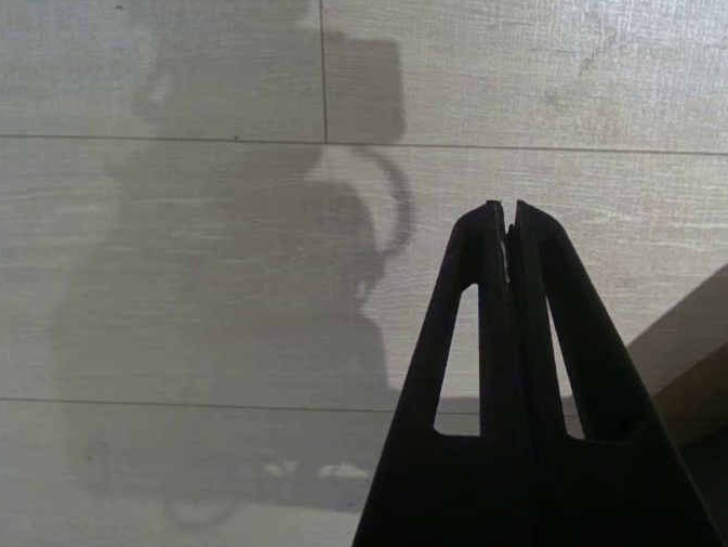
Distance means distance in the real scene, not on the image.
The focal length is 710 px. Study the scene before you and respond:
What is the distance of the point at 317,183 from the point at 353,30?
9.7 centimetres

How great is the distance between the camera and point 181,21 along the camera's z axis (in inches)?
16.49

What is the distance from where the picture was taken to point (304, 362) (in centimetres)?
50.7

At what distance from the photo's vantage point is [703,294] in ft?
1.469

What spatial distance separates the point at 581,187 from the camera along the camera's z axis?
0.428 m

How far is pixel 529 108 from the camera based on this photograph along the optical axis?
0.413m

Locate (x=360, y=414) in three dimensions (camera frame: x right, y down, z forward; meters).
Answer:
(0.000, 0.102, 0.519)

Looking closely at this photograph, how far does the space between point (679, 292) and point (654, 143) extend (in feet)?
0.346

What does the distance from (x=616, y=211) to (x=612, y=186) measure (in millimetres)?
17

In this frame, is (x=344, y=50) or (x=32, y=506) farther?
(x=32, y=506)

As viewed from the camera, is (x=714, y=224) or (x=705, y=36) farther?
(x=714, y=224)

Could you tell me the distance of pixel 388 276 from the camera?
18.52 inches

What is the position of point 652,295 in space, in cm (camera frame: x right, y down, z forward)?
(19.4, 1.4, 45.2)

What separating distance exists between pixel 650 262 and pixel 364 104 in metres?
0.211

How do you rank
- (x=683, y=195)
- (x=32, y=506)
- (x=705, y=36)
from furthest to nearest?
(x=32, y=506), (x=683, y=195), (x=705, y=36)

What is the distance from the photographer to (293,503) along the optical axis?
56.3 cm

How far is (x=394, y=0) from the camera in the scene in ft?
1.304

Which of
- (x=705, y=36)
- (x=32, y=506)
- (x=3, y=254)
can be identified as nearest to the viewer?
(x=705, y=36)

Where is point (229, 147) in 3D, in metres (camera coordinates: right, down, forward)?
(-0.081, -0.079, 0.447)

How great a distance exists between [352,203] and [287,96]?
0.076m

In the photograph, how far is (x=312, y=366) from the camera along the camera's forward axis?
1.665 ft

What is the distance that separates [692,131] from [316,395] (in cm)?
31.2

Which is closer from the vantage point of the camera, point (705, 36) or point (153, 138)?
point (705, 36)
